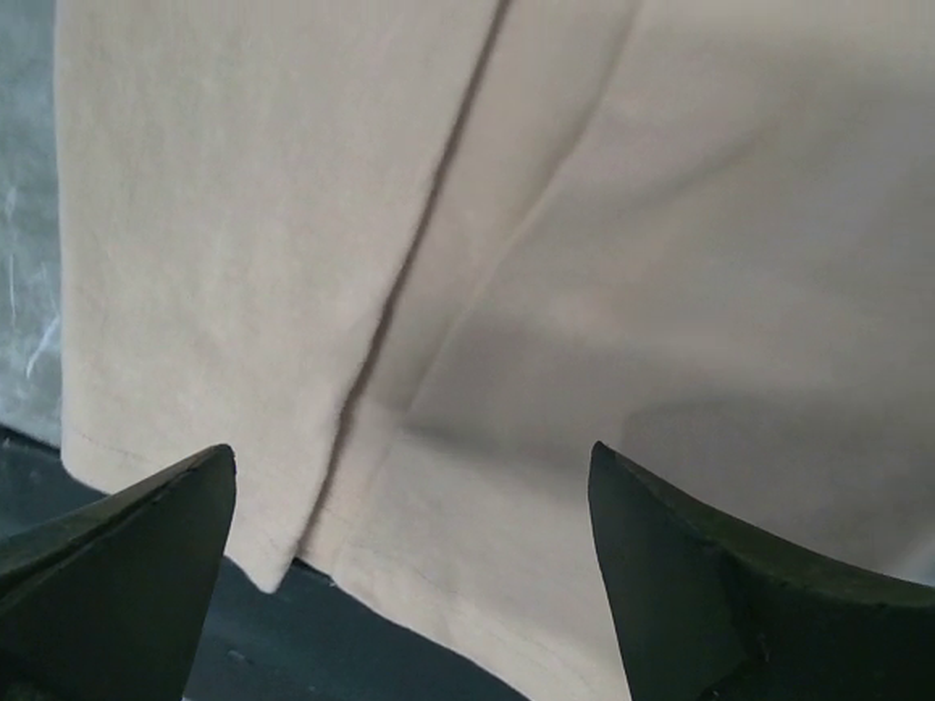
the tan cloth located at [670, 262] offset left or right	57 millimeters right
